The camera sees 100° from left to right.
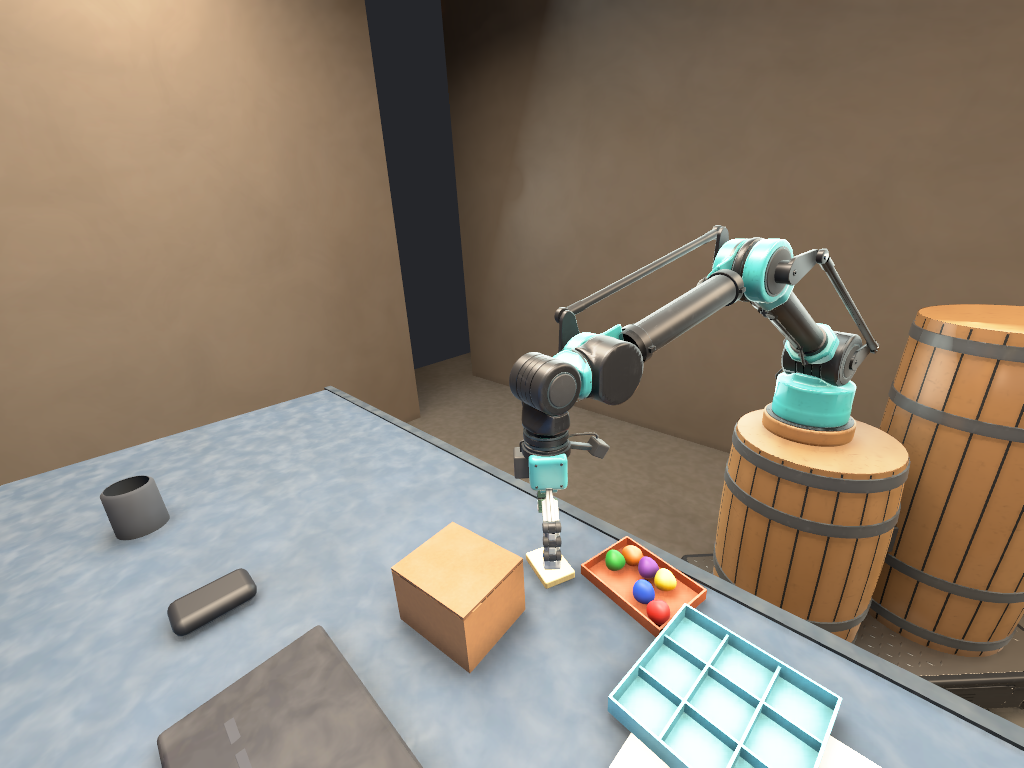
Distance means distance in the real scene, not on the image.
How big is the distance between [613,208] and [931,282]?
4.857 feet

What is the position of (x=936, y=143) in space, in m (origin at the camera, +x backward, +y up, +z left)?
(-1.569, 0.878, -1.549)

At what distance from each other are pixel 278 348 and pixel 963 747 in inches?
103.40

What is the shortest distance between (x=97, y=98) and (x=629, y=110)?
2352 millimetres

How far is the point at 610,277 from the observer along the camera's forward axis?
2660 mm

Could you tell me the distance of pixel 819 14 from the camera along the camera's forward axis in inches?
66.44

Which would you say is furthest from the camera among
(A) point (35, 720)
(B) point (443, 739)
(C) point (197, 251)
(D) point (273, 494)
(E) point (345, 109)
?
(E) point (345, 109)

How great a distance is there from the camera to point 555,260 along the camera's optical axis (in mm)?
2917

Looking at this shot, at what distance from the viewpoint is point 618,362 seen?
22.92 inches

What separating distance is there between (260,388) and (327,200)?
1.084 m

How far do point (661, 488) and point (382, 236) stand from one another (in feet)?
7.045

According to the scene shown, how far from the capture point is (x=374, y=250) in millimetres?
2603

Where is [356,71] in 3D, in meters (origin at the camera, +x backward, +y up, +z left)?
(-2.318, 1.685, 0.838)

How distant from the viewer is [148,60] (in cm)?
174.9

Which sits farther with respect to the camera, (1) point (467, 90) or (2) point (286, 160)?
(1) point (467, 90)

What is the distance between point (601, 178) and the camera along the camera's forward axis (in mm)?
2518

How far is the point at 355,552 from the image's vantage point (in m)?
0.768

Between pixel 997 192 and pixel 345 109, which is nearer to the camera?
pixel 997 192

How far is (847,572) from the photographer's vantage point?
100.5 cm

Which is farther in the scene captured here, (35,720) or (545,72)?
(545,72)

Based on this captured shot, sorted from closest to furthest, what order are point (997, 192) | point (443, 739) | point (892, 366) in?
point (443, 739)
point (997, 192)
point (892, 366)

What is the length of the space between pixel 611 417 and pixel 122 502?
2.577 meters

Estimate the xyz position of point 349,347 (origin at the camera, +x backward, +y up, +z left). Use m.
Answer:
(-2.619, 0.222, 0.990)
